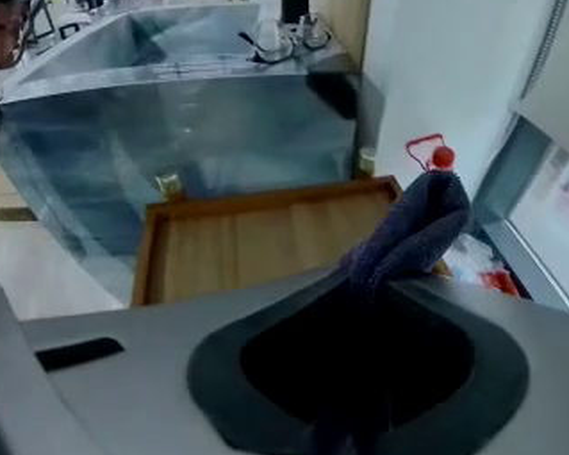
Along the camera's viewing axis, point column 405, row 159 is 35.2 centimeters out.
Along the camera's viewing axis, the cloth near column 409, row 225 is 9.5 centimeters out.
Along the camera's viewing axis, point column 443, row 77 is 25.0 centimeters out.
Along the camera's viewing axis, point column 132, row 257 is 48.8 centimeters out.
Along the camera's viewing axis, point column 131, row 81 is 24.8 centimeters out.
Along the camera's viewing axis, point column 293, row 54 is 27.3 centimeters out.
